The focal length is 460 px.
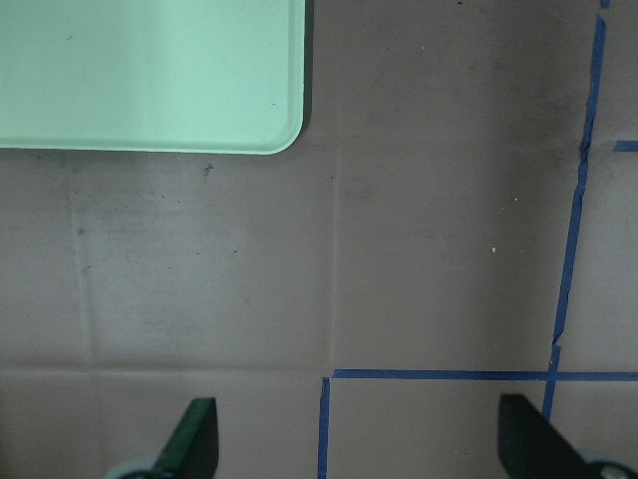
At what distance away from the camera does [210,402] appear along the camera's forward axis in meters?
0.142

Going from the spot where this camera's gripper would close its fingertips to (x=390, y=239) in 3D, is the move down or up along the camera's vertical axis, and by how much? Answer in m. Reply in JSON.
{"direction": "up", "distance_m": 0.057}

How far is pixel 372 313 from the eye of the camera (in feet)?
1.536

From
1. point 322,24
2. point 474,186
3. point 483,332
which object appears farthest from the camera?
point 483,332

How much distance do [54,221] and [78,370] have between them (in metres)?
0.159

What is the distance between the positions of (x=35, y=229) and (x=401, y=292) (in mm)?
364

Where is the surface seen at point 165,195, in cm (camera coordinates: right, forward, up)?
(-15.2, 43.9, 3.9)

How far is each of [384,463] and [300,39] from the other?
445 millimetres

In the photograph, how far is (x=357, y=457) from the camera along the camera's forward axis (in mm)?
505

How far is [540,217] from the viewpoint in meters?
0.448

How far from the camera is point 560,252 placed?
45.7cm

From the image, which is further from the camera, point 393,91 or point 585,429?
point 585,429

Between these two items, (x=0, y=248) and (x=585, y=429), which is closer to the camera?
(x=0, y=248)

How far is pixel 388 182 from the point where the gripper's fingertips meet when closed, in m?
0.305

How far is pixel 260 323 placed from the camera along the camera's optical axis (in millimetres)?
469

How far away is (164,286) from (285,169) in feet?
0.554

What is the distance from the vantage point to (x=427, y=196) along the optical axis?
442mm

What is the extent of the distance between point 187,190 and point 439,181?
23.9cm

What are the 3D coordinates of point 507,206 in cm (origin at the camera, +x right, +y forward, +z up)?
(17.7, 44.6, 2.9)

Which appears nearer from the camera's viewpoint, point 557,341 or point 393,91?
point 393,91

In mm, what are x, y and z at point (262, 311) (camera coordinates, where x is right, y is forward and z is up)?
(-63, 466, -76)

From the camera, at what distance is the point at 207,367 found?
47.9 centimetres

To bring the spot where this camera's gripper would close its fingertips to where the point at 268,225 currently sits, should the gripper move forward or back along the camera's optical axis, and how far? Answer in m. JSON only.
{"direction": "forward", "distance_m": 0.287}

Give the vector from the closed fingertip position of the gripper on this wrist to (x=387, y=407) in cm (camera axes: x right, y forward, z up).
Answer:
(5.6, 33.2, -12.3)

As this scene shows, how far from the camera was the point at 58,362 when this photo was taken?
47.7cm

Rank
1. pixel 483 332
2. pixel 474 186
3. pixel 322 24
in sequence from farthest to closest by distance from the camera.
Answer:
pixel 483 332 > pixel 474 186 > pixel 322 24

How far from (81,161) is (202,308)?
0.181 metres
